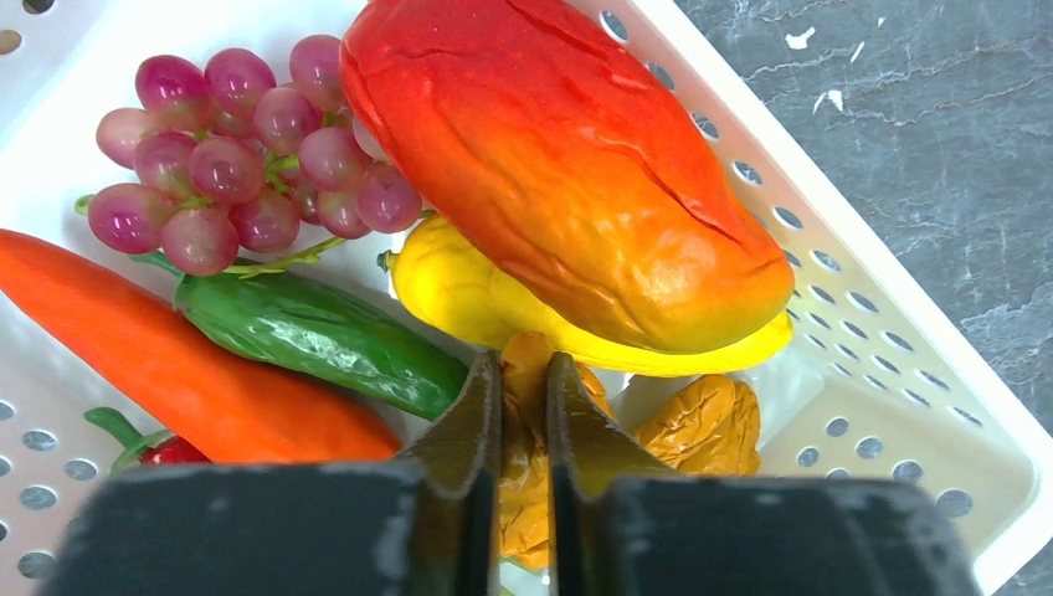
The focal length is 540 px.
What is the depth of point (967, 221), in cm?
20.5
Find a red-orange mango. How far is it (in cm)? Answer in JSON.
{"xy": [524, 121], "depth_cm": 10.0}
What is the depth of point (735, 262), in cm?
11.2
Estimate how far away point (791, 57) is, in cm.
18.9
